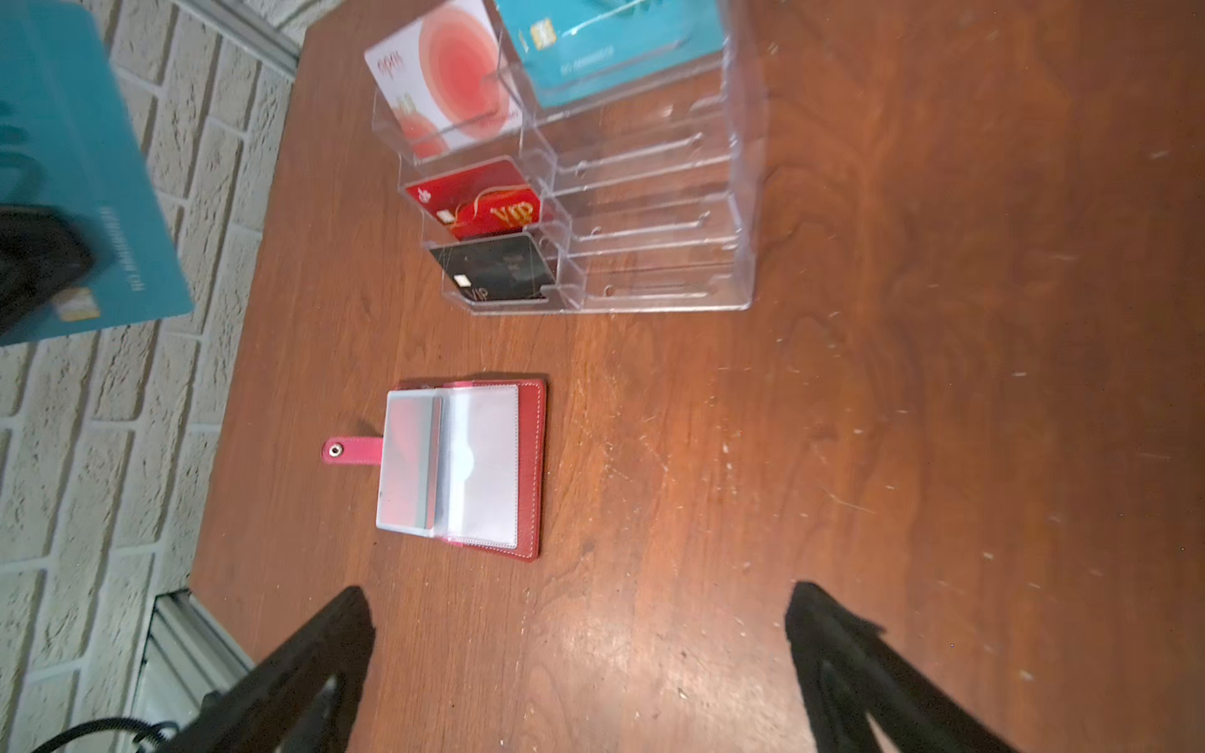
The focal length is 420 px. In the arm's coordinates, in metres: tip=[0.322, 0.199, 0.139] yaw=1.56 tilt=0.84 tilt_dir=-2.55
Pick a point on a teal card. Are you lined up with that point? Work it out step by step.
Teal card: at (98, 194)
Going straight down, the gripper lands at: (720, 524)
Gap right in the picture ≈ -0.120 m
Gap up in the picture ≈ 0.102 m
Picture right, in the arm's axes = (cos(yaw), sin(yaw)) = (cos(1.56), sin(1.56)) = (0.011, 1.000)
Picture up, in the arm's axes = (-sin(yaw), cos(yaw)) = (-1.000, 0.011)
Move = gap right · picture right + gap up · picture up = -0.120 · (0.011, 1.000) + 0.102 · (-1.000, 0.011) = (-0.103, -0.119) m
Goal = tip + move = (0.322, 0.199) + (-0.103, -0.119) = (0.219, 0.080) m
Distance to move = √((-0.103)² + (-0.119)²) = 0.157 m
Lined up (within 0.02 m)? 0.157 ≥ 0.02, so no
